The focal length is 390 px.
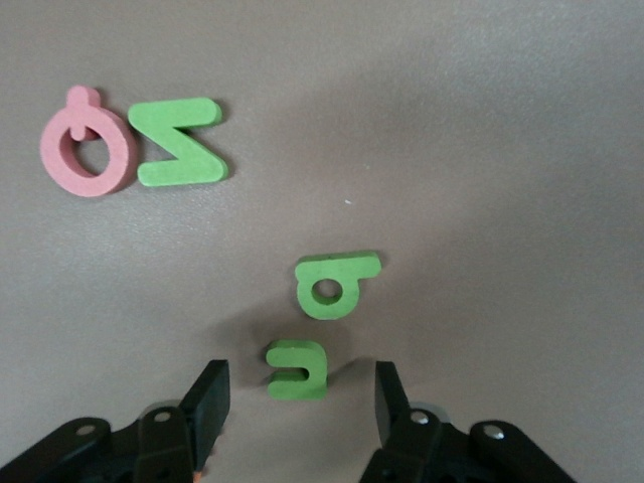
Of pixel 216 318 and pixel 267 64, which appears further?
pixel 216 318

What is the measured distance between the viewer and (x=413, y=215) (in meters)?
0.151

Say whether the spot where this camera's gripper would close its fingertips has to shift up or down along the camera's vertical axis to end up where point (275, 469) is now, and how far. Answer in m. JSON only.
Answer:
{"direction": "down", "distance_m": 0.040}

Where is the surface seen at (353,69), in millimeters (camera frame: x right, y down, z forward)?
(10, -64, 140)

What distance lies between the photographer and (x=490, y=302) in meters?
0.158

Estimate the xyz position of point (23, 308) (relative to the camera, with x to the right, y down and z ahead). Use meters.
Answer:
(-0.126, 0.026, 0.162)

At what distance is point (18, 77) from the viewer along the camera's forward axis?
0.470 ft

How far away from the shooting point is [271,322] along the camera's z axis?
16.1cm

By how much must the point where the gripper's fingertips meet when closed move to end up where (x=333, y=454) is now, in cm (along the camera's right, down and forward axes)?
(1.4, 3.1, 1.0)

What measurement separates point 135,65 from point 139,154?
0.032 metres

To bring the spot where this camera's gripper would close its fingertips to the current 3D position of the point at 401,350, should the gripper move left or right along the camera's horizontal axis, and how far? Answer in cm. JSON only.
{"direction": "right", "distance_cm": 4.2}

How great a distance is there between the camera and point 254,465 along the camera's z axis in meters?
0.176

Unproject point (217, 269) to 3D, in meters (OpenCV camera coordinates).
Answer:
(-0.043, 0.009, 0.157)

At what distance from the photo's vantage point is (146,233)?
154 mm

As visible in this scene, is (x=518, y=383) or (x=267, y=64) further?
(x=518, y=383)

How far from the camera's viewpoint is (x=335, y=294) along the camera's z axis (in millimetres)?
157

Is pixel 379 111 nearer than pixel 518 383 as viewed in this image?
Yes

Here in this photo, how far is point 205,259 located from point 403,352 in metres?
0.090

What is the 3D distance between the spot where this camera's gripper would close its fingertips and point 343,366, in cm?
2.1

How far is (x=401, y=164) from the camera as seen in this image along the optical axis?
5.79 inches

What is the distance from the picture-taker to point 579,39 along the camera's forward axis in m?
0.137

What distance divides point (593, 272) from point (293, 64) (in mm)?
142

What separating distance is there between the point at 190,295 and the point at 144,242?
2.8 cm

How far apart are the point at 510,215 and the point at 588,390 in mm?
86

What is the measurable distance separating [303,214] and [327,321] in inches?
1.78
